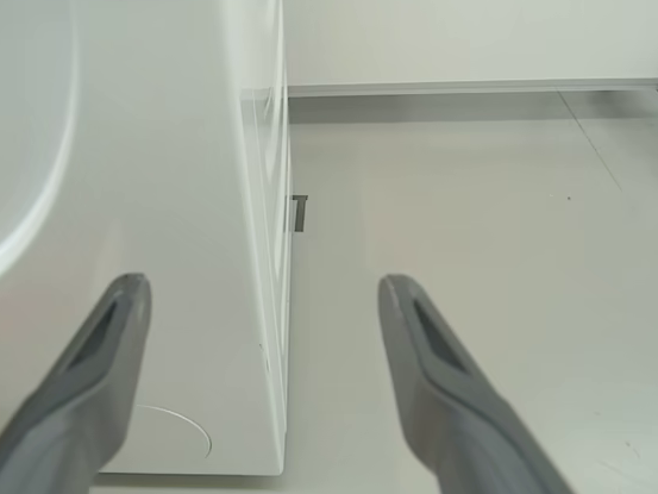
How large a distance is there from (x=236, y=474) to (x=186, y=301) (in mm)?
202

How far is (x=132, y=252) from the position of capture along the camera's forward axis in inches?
11.63

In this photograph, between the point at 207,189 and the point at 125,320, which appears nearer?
the point at 125,320

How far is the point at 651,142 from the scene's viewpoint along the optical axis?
0.905 m

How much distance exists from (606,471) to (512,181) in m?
0.413

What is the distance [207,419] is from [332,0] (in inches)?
23.88

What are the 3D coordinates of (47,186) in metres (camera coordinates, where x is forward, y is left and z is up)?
(0.274, 0.139, 0.030)

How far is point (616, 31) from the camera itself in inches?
33.39

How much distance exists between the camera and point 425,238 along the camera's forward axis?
73.6cm

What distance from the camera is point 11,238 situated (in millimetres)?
298

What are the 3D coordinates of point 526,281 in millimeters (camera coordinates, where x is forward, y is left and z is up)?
(688, -215, -38)

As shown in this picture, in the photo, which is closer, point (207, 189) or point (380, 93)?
point (207, 189)

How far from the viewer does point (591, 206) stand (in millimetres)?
793

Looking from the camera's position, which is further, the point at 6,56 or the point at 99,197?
the point at 99,197

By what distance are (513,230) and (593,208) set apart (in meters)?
0.114

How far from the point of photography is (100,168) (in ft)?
0.848

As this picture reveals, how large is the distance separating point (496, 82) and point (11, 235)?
766mm

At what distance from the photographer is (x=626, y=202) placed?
0.801m

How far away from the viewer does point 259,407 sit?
0.395m

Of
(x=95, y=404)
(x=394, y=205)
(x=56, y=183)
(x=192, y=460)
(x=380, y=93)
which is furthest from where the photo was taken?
(x=380, y=93)

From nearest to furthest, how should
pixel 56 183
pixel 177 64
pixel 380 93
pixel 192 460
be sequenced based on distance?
pixel 177 64, pixel 56 183, pixel 192 460, pixel 380 93

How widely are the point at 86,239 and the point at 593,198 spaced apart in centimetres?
69.8

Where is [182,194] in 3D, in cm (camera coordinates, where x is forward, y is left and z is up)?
(27.1, 6.9, 2.5)
